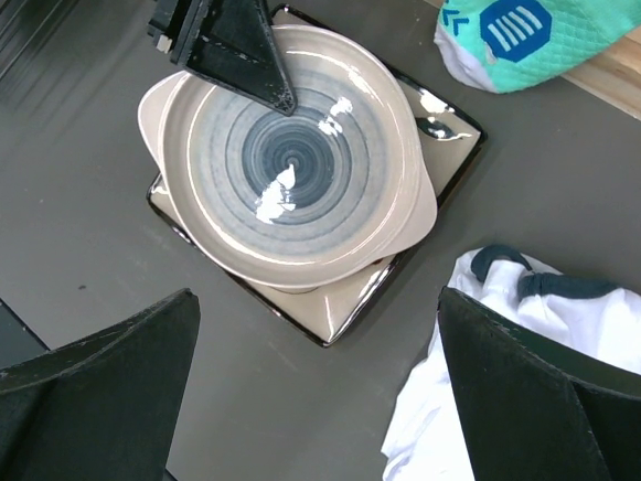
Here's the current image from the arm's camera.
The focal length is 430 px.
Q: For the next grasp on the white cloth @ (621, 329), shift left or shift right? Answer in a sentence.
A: To grasp the white cloth @ (621, 329), the jaws have to slide right.
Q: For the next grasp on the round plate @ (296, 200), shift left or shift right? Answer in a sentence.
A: To grasp the round plate @ (296, 200), the jaws have to slide left.
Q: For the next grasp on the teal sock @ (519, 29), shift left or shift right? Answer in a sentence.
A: To grasp the teal sock @ (519, 29), the jaws have to slide right.
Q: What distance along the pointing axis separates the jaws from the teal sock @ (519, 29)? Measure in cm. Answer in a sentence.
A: The forward offset of the teal sock @ (519, 29) from the gripper's fingertips along the gripper's pointing direction is 21.8 centimeters.
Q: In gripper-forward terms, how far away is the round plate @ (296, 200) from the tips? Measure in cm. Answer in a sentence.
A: To be level with the round plate @ (296, 200), the gripper must still advance 15.3 centimeters.
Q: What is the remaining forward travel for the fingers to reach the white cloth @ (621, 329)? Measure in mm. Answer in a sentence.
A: The forward offset of the white cloth @ (621, 329) from the gripper's fingertips along the gripper's pointing direction is 54 millimeters.
